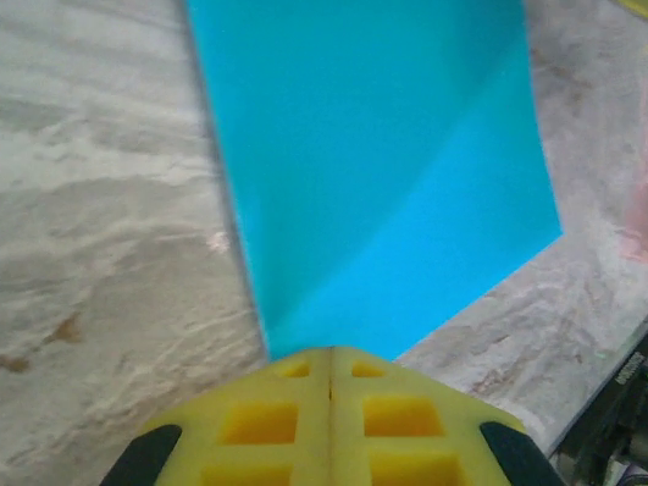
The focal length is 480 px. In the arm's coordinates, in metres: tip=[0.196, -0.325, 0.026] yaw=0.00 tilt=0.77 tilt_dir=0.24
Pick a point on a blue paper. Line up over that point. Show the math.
Blue paper: at (358, 22)
Spot straight below the gripper: (295, 352)
Offset right in the image: about 0.014 m
Offset up in the image: about 0.065 m
Image right, in the arm's axes = (cos(yaw), sin(yaw)) = (cos(0.00), sin(0.00)) = (1.000, 0.000)
Image up, in the arm's axes = (-sin(yaw), cos(yaw)) = (0.000, 1.000)
Move = offset right * image right + offset up * image up = 0.014 * (1.000, 0.000) + 0.065 * (0.000, 1.000) = (0.014, 0.065) m
Goal = tip + move = (0.196, -0.325) + (0.014, 0.065) = (0.210, -0.260) m
Length of the move = sqrt(0.014^2 + 0.065^2) = 0.066 m
Already lined up (within 0.02 m)? 0.066 >= 0.02, so no
